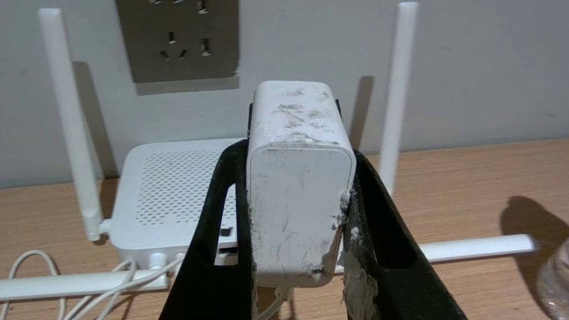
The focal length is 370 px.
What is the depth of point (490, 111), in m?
0.393
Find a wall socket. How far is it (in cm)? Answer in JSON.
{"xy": [175, 18], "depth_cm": 25.8}
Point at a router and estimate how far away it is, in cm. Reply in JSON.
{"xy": [169, 201], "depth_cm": 28.5}
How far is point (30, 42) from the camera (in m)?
0.261
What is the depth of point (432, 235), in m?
0.324
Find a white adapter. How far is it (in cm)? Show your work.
Position in the image: (297, 178)
Edge pixels: (247, 184), (352, 184)
Apparent size = 352 - 247 = 105 px
Physical size ≈ 2.9 cm
Depth = focal length * physical size / apparent size = 370 * 2.9 / 105 = 10.2 cm
